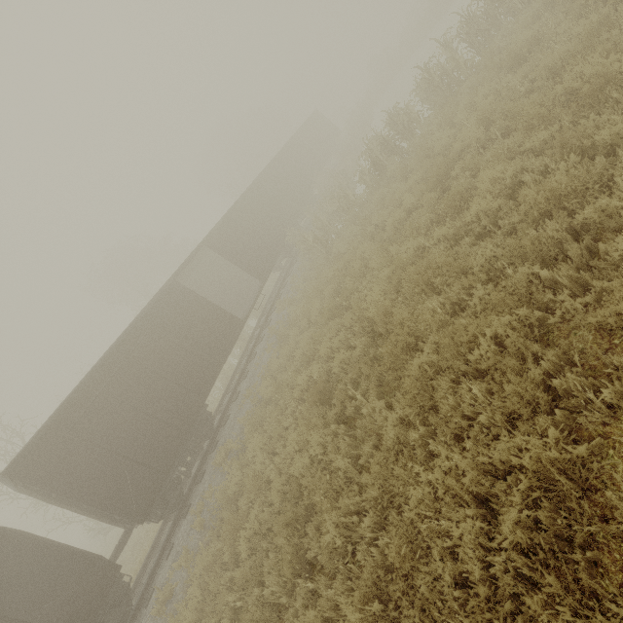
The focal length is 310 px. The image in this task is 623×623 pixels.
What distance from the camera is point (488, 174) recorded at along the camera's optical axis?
570 cm

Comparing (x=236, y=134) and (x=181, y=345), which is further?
(x=236, y=134)

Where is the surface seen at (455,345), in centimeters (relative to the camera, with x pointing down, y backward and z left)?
(48, -444, -205)

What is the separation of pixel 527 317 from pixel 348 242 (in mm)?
9008

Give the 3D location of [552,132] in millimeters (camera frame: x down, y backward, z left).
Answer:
(-2952, -5148, -3982)

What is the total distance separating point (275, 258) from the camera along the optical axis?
17391 millimetres

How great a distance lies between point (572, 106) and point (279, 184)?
19.1 m

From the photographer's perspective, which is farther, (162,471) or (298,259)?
(298,259)

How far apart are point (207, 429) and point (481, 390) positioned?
10169 mm

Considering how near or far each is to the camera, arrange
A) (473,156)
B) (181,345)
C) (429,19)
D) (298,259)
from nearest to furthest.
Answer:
1. (473,156)
2. (181,345)
3. (298,259)
4. (429,19)

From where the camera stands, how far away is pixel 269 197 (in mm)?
20359

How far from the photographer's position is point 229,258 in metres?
15.6

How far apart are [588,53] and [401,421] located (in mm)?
6978

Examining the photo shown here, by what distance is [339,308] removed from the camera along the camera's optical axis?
9961 millimetres

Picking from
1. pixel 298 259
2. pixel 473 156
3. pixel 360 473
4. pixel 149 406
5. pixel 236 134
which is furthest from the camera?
pixel 236 134

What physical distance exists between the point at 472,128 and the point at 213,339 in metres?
11.0

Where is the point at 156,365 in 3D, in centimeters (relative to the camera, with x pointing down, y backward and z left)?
(192, -1106, 551)

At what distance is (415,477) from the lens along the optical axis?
390 centimetres

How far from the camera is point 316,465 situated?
19.3ft

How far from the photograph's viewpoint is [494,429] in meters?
3.39

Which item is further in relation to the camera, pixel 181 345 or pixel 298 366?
pixel 181 345

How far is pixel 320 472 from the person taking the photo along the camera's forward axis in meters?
5.76
